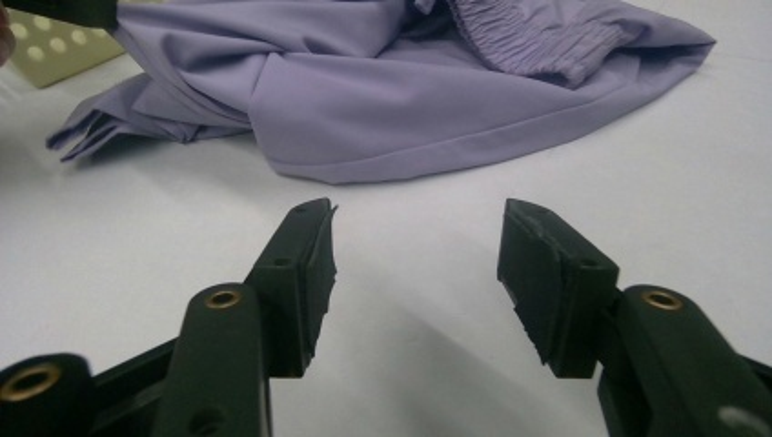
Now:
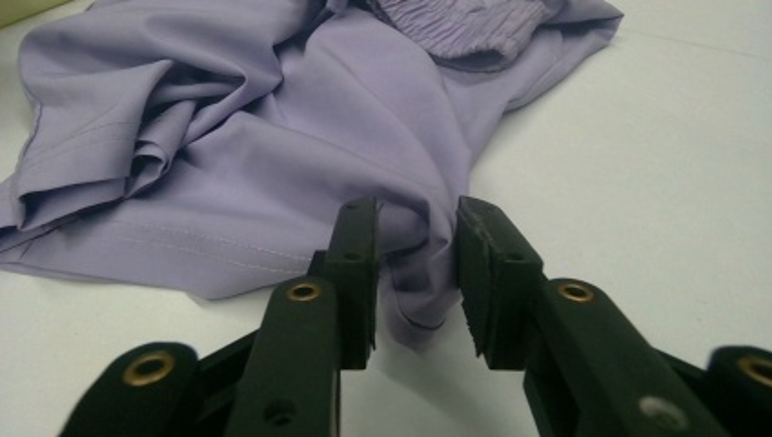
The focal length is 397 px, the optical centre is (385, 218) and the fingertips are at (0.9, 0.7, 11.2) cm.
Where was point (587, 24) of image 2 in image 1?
[672, 50]
